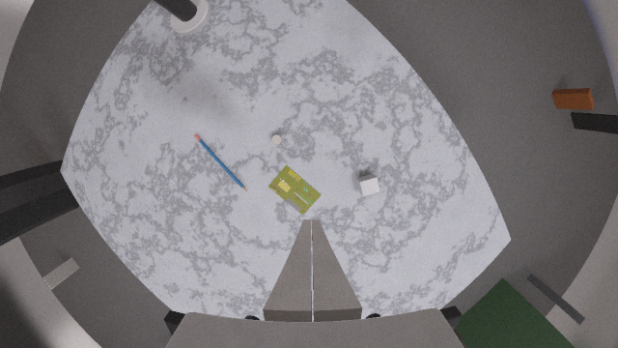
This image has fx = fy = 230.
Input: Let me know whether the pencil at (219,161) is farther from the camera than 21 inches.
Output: No.
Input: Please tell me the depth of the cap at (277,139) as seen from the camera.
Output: 15.3 inches from the camera.
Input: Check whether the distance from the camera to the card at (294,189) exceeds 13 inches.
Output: Yes.
